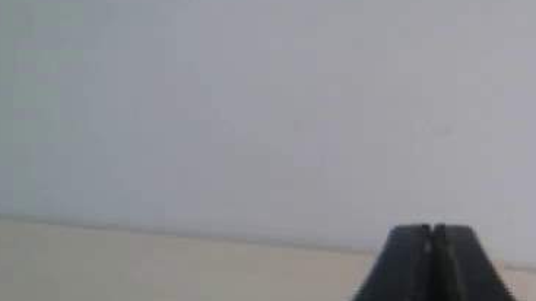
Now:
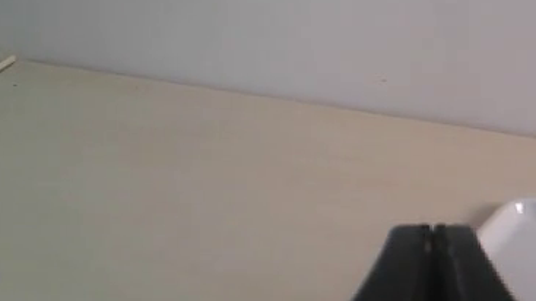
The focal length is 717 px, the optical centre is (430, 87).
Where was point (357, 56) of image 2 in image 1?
[193, 176]
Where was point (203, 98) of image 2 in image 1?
[1, 236]
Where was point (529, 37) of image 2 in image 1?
[388, 150]
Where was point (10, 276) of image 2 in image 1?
out of view
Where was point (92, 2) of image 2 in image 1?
out of view
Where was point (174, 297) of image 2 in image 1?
out of view
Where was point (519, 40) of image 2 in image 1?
[377, 153]
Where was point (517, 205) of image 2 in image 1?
out of view
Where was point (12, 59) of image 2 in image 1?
out of view
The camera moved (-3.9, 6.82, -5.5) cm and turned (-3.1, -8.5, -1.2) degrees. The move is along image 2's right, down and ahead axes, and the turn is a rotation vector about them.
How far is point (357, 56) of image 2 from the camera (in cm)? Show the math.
In image 1: (193, 176)
Lens distortion: small
Without the rotation = (193, 176) rotated by (3.1, 8.5, 1.2) degrees = (306, 131)
Disparity in y = 131 - 56 = 75 px
Pixels from centre = 131 - 87 = 44 px
Depth = (focal length * move down - pixels from centre * move ahead) / disparity = (717 * 6.82 - 44 * (-5.5)) / 75 = (4889.94 - (-242)) / 75 = 5131.94 / 75 = 68.4 cm
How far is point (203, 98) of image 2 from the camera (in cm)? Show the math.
In image 1: (1, 236)
Lens distortion: too large to triangulate
Depth ≈ 68.0 cm
